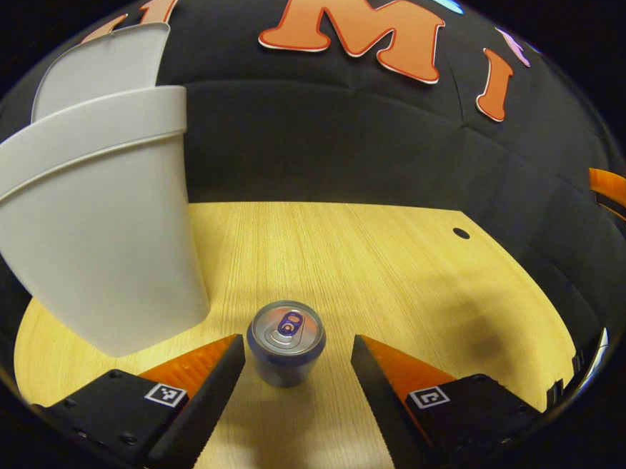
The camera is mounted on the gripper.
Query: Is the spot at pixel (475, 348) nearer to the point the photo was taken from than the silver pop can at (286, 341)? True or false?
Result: False
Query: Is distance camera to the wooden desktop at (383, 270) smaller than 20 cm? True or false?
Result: False
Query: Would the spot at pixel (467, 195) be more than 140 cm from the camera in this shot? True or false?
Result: False
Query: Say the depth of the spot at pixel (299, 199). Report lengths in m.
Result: 0.555
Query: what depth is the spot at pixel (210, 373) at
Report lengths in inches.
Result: 3.4
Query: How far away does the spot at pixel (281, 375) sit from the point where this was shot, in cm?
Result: 16.0
